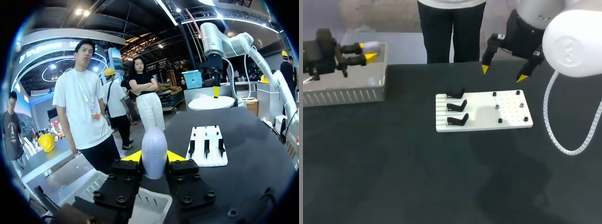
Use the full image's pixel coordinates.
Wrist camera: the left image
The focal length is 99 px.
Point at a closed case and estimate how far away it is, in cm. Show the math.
Position in the image: (154, 152)
Edges: (141, 153), (167, 153)
Size in pixels = 167 - 141 = 26 px
True size ≈ 2.4 cm
Distance = focal length × true size / size in pixels = 99 × 2.4 / 26 = 9.1 cm
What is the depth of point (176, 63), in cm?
594.3
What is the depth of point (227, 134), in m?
0.373
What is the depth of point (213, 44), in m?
0.272
